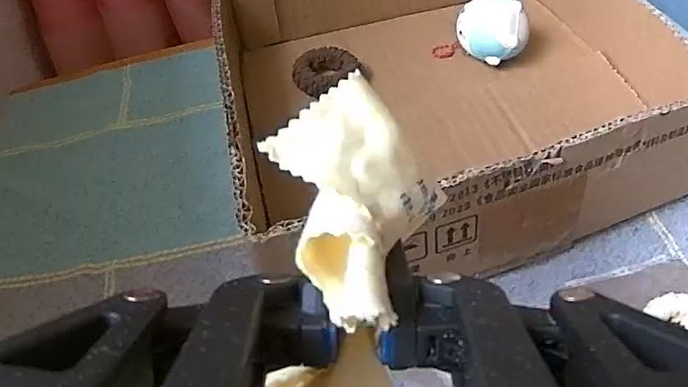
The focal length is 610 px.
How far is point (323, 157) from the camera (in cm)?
13.9
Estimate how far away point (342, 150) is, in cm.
14.1
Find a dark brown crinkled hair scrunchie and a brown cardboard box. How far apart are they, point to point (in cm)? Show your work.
Dark brown crinkled hair scrunchie: at (319, 66), depth ~ 41.2 cm
Brown cardboard box: at (579, 151), depth ~ 25.2 cm
Difference in the image plane ~ 13.1 cm
Depth difference = 41.2 - 25.2 = 16.0 cm
Total distance = sqrt(difference in the image plane**2 + depth difference**2) = sqrt(13.1**2 + 16.0**2) = 20.7 cm
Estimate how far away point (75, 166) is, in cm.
38.4
